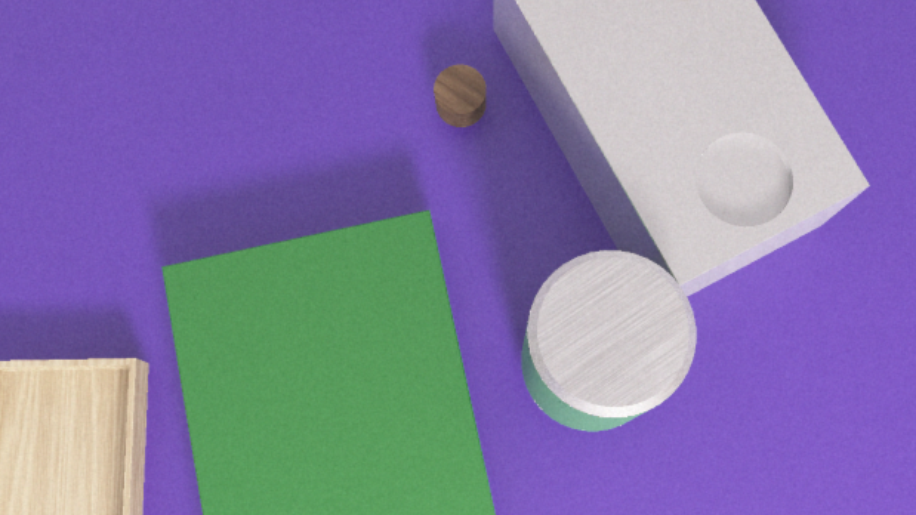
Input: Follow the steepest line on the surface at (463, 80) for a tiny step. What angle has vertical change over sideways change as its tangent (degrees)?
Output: Roughly 0 degrees
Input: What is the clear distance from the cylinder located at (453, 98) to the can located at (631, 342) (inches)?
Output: Roughly 4.3 inches
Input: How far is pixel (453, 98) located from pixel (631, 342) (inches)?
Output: Roughly 7.4 inches
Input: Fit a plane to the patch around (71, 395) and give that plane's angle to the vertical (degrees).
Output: Roughly 90 degrees
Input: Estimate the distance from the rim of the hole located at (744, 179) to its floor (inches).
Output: Roughly 0.3 inches
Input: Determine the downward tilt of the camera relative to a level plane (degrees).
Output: Roughly 78 degrees
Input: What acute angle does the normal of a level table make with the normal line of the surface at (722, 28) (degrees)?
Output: Roughly 0 degrees
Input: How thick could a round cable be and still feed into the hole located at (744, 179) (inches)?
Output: Roughly 1.8 inches
